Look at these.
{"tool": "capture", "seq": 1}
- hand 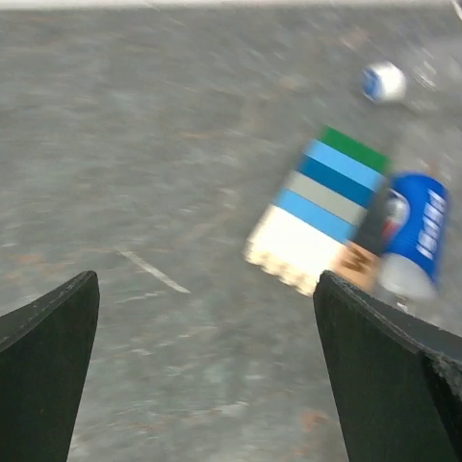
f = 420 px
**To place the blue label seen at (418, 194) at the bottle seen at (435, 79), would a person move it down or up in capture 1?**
up

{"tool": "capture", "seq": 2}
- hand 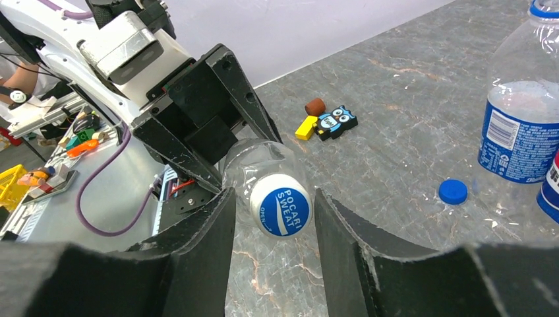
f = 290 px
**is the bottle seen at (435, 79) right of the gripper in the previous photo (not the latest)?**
Yes.

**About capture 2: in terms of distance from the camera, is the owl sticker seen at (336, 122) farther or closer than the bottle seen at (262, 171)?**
farther

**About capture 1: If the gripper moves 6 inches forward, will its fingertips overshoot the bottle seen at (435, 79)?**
No.

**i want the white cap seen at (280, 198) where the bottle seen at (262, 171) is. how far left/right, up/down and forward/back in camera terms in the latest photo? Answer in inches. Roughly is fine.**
0 left, 0 up and 1 forward

